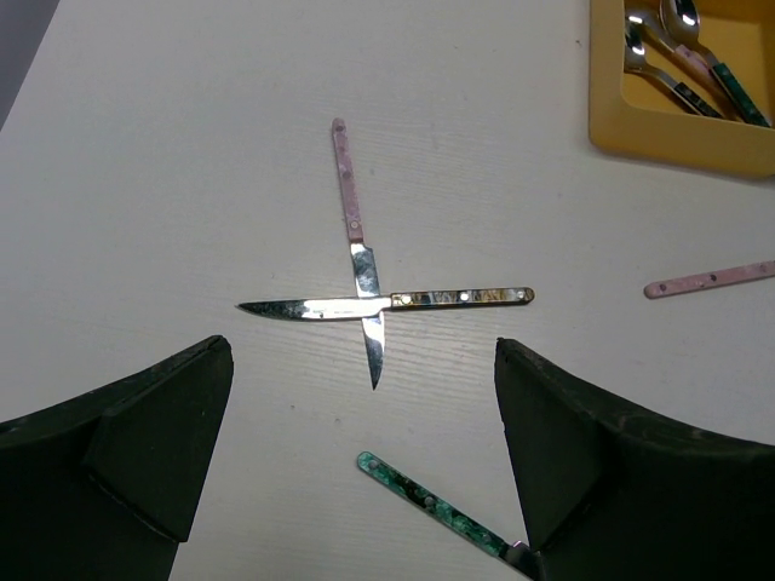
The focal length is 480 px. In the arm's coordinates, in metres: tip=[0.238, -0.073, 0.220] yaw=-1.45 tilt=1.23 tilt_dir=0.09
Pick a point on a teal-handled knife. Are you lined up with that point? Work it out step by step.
Teal-handled knife: pixel (442, 515)
Where the gripper would land if it went straight down: (344, 414)
Offset right in the picture ~ 0.069 m
Offset up in the picture ~ -0.068 m
Picture right, in the arm's axes = (cos(yaw), sin(yaw)) = (cos(-1.45), sin(-1.45)) = (0.121, -0.993)
Picture up, in the arm's axes = (-sin(yaw), cos(yaw)) = (0.993, 0.121)
Move = offset right * picture right + offset up * picture up = 0.069 * (0.121, -0.993) + (-0.068) * (0.993, 0.121) = (-0.059, -0.077) m
New position = tip + move = (0.238, -0.073) + (-0.059, -0.077) = (0.179, -0.150) m
Length of the move = sqrt((-0.059)**2 + (-0.077)**2) = 0.097 m
Lined up (within 0.02 m)? 0.097 >= 0.02, so no
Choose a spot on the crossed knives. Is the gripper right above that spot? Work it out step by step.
Crossed knives: pixel (369, 297)
Where the gripper would land if it went straight down: (344, 414)
Offset right in the picture ~ 0.017 m
Offset up in the picture ~ 0.090 m
Picture right, in the arm's axes = (cos(yaw), sin(yaw)) = (cos(-1.45), sin(-1.45)) = (0.121, -0.993)
Picture up, in the arm's axes = (-sin(yaw), cos(yaw)) = (0.993, 0.121)
Move = offset right * picture right + offset up * picture up = 0.017 * (0.121, -0.993) + 0.090 * (0.993, 0.121) = (0.091, -0.006) m
New position = tip + move = (0.238, -0.073) + (0.091, -0.006) = (0.329, -0.079) m
Length of the move = sqrt(0.091**2 + (-0.006)**2) = 0.091 m
Lined up (within 0.02 m)? 0.091 >= 0.02, so no
